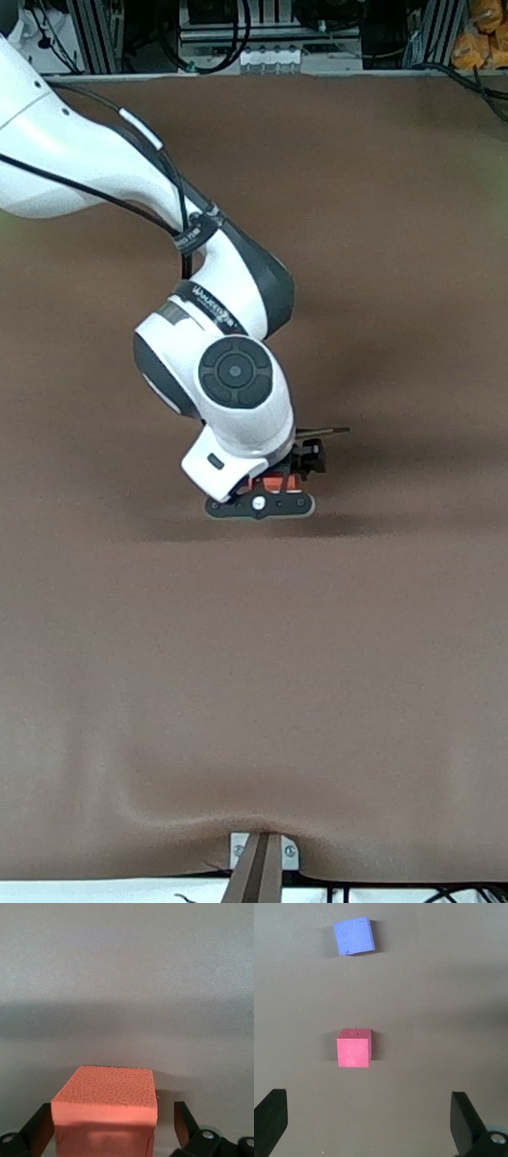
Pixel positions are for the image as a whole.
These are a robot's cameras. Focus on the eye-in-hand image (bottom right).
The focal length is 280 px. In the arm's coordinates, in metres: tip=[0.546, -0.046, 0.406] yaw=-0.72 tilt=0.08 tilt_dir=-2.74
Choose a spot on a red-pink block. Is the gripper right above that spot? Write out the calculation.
Red-pink block: at (353, 1047)
Where the gripper would land: (389, 1000)
Error right in the picture ≈ -0.066 m
Error up in the picture ≈ -0.082 m
Picture right, in the arm's axes = (cos(yaw), sin(yaw)) = (cos(-0.72), sin(-0.72)) = (0.752, -0.659)
Picture up, in the arm's axes = (-sin(yaw), cos(yaw)) = (0.659, 0.752)
Move = error right × picture right + error up × picture up = -0.066 × (0.752, -0.659) + (-0.082) × (0.659, 0.752) = (-0.104, -0.018) m
Goal = tip + move = (0.546, -0.046) + (-0.104, -0.018) = (0.442, -0.064) m
Length of the move = √((-0.104)² + (-0.018)²) = 0.106 m
Lined up (within 0.02 m)? 0.106 ≥ 0.02, so no
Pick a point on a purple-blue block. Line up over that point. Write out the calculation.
Purple-blue block: at (353, 936)
Where the gripper would land: (389, 1000)
Error right in the picture ≈ -0.058 m
Error up in the picture ≈ 0.125 m
Picture right, in the arm's axes = (cos(yaw), sin(yaw)) = (cos(-0.72), sin(-0.72)) = (0.752, -0.659)
Picture up, in the arm's axes = (-sin(yaw), cos(yaw)) = (0.659, 0.752)
Move = error right × picture right + error up × picture up = -0.058 × (0.752, -0.659) + 0.125 × (0.659, 0.752) = (0.039, 0.132) m
Goal = tip + move = (0.546, -0.046) + (0.039, 0.132) = (0.585, 0.086) m
Length of the move = √(0.039² + 0.132²) = 0.138 m
Lined up before moving (within 0.02 m)? 0.138 ≥ 0.02, so no
